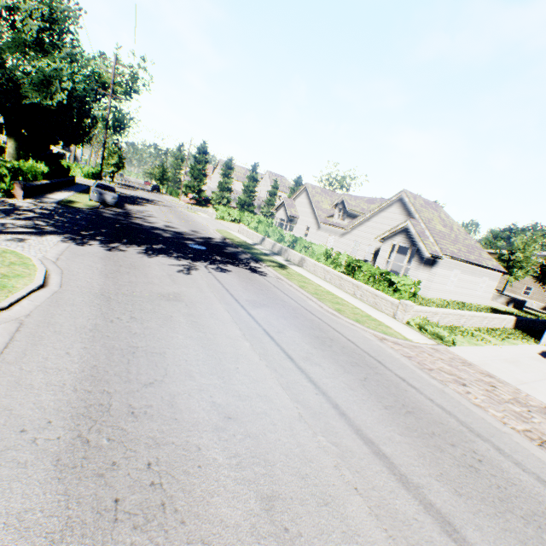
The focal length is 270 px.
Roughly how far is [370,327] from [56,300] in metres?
9.26

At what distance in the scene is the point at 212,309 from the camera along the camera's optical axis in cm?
789

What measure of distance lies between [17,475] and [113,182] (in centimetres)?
6270

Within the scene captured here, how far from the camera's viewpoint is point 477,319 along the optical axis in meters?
14.9

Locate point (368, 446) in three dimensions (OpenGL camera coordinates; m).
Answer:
(1.51, -2.75, -4.32)

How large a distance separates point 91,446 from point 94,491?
55 centimetres

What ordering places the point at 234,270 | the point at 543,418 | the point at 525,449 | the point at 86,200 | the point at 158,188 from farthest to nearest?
the point at 158,188, the point at 86,200, the point at 234,270, the point at 543,418, the point at 525,449

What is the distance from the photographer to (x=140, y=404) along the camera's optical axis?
3.91 metres

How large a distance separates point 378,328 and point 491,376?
3.58 metres

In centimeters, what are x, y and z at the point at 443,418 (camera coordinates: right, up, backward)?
(351, -300, -563)

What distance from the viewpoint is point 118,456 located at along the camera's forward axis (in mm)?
3113

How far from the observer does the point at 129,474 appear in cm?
296

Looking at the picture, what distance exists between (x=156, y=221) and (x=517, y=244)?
46043 mm

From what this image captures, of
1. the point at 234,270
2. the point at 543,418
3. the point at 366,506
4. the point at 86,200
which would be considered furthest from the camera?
the point at 86,200

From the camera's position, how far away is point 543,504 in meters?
4.13

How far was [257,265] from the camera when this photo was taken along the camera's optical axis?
610 inches

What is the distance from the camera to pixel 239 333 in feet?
22.4

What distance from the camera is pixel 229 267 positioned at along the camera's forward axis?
13305 millimetres

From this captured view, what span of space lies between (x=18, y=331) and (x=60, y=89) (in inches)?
857

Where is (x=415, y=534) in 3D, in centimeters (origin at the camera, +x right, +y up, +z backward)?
(166, -305, -319)

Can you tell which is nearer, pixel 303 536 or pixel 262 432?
pixel 303 536

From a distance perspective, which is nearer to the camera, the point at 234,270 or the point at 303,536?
the point at 303,536

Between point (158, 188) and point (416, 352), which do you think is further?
point (158, 188)
